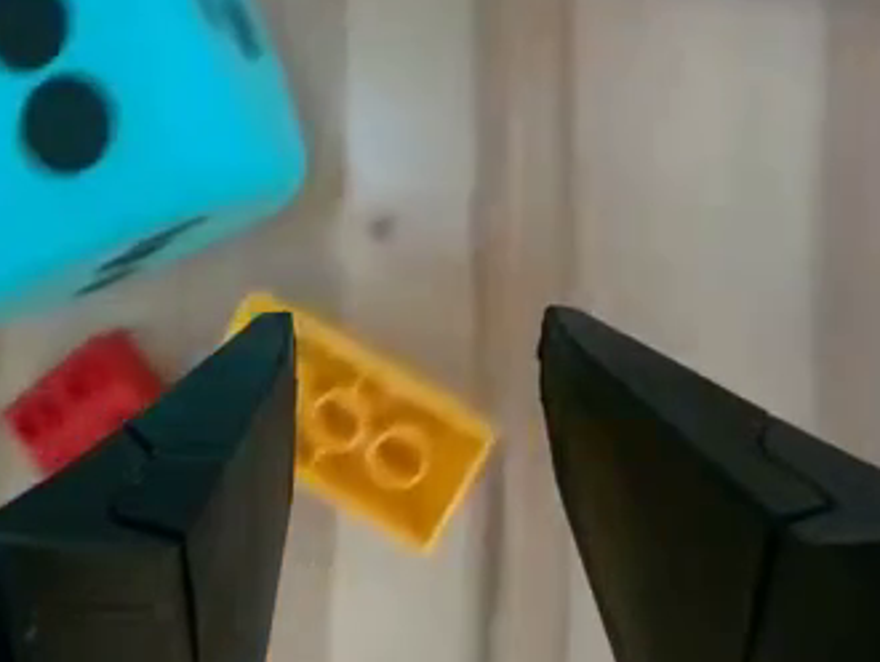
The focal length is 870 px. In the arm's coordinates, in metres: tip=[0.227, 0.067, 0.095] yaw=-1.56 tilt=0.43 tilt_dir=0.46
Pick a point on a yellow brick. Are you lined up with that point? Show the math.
Yellow brick: pixel (364, 433)
Spot straight below the gripper: (482, 303)
Offset right in the picture ≈ -0.025 m
Offset up in the picture ≈ -0.028 m
Picture right, in the arm's axes = (cos(yaw), sin(yaw)) = (cos(-1.56), sin(-1.56)) = (0.011, -1.000)
Picture up, in the arm's axes = (-sin(yaw), cos(yaw)) = (1.000, 0.011)
Move = offset right · picture right + offset up · picture up = -0.025 · (0.011, -1.000) + (-0.028) · (1.000, 0.011) = (-0.028, 0.025) m
Target = tip + move = (0.227, 0.067) + (-0.028, 0.025) = (0.199, 0.092) m
Length of the move = √((-0.028)² + 0.025²) = 0.038 m
Lined up (within 0.02 m)? 0.038 ≥ 0.02, so no
